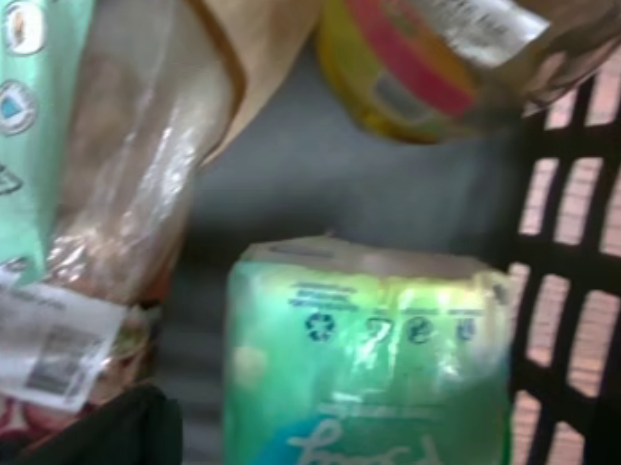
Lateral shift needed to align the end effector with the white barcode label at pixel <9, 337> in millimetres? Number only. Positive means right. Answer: -101
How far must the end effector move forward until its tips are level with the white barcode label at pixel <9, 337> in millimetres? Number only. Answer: 56
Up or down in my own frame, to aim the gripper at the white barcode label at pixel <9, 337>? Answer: down
